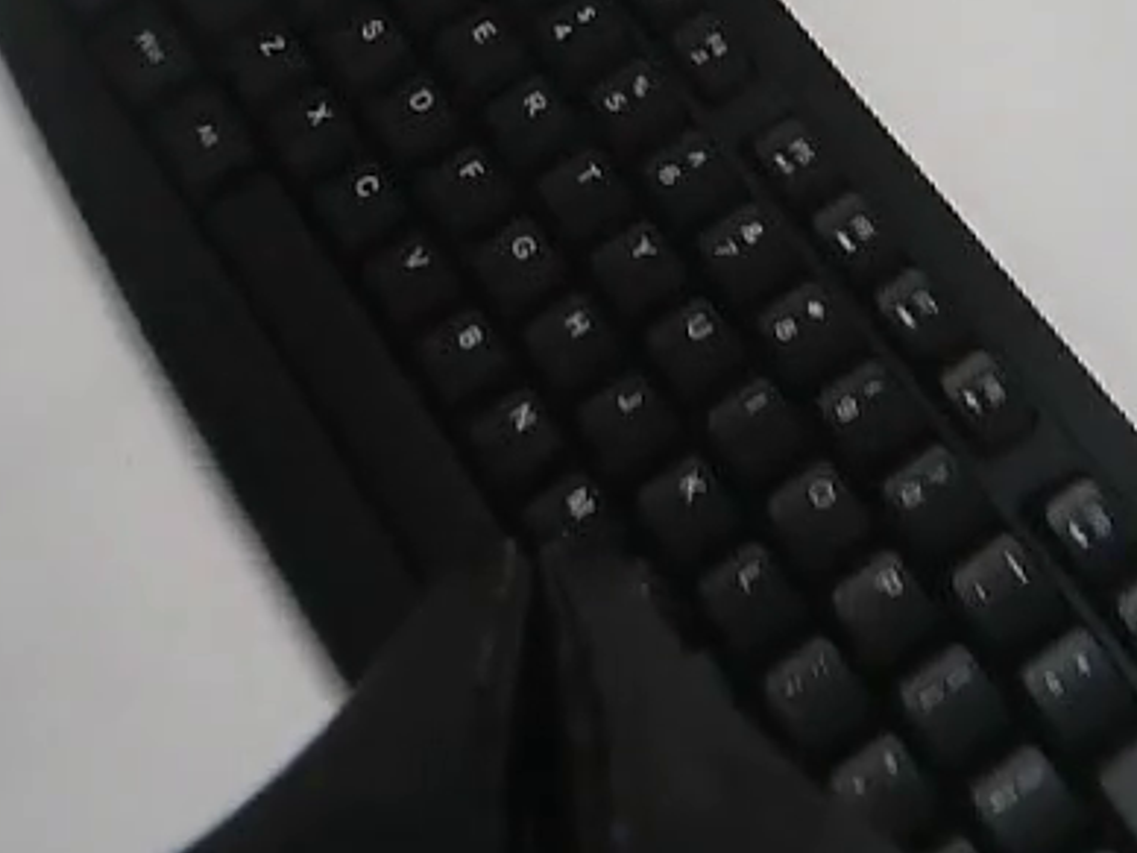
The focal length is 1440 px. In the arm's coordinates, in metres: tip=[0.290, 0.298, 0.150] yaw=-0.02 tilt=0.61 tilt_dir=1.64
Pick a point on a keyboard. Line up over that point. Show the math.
Keyboard: at (493, 212)
Going straight down, the gripper lands at: (556, 703)
Gap right in the picture ≈ -0.013 m
Gap up in the picture ≈ 0.094 m
Picture right, in the arm's axes = (cos(yaw), sin(yaw)) = (cos(-0.02), sin(-0.02)) = (1.000, -0.020)
Picture up, in the arm's axes = (-sin(yaw), cos(yaw)) = (0.020, 1.000)
Move = gap right * picture right + gap up * picture up = -0.013 * (1.000, -0.020) + 0.094 * (0.020, 1.000) = (-0.011, 0.094) m
New position = tip + move = (0.290, 0.298) + (-0.011, 0.094) = (0.279, 0.392) m
Distance to move = sqrt((-0.011)^2 + 0.094^2) = 0.095 m
Lined up to begin with (within 0.02 m)? 0.095 >= 0.02, so no
